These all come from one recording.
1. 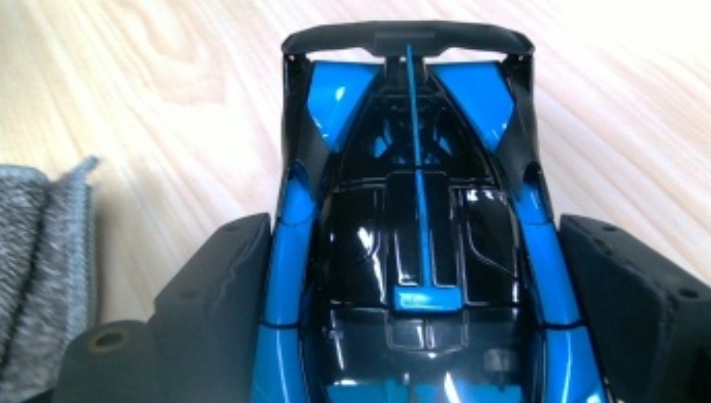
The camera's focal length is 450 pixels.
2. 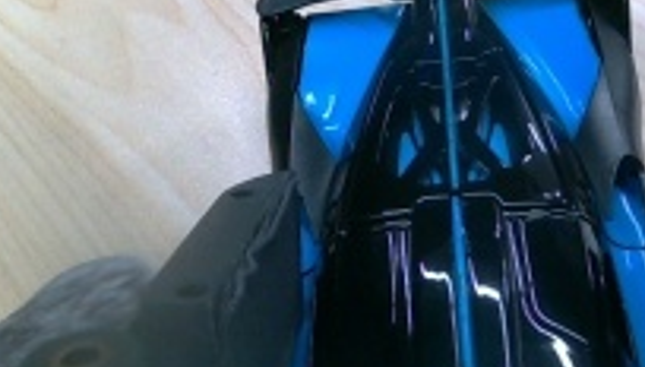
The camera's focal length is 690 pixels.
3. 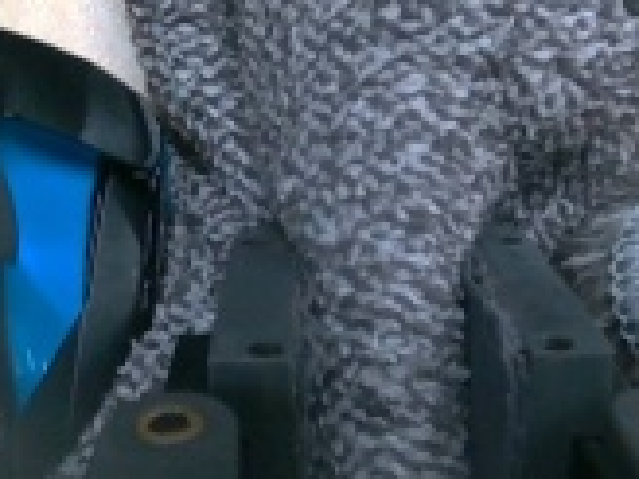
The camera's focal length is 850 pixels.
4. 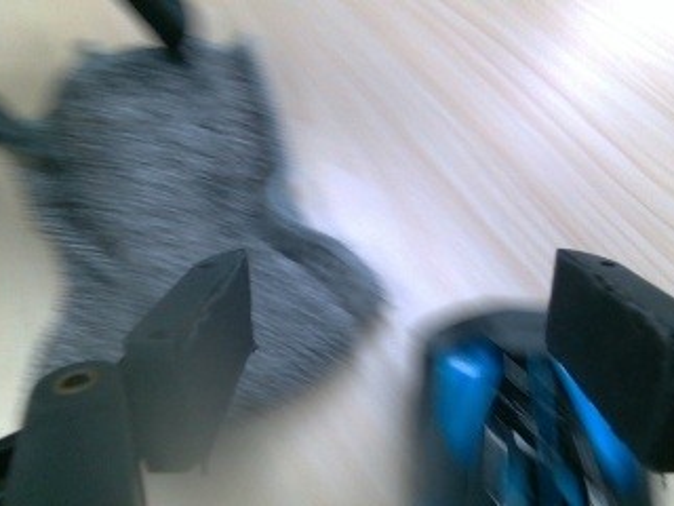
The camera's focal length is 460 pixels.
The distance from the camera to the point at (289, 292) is 158mm.
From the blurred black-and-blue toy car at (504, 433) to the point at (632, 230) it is 112mm.
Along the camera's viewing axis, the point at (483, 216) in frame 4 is 188mm out.
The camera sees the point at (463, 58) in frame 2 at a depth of 101mm.
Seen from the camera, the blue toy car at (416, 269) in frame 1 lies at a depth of 78mm.
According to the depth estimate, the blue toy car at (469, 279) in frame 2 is 77mm from the camera.
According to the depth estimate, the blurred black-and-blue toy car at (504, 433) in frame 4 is 119mm from the camera.
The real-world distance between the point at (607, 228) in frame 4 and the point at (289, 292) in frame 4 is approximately 130mm.
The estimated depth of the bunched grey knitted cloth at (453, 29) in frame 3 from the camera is 80mm.
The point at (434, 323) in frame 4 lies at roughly 168mm from the camera.
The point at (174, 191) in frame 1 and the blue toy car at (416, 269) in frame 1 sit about 133mm from each other.
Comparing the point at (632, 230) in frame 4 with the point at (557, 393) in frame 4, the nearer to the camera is the point at (557, 393) in frame 4.
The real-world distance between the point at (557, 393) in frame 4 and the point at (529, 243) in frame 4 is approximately 75mm.
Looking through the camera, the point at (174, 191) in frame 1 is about 181mm away.
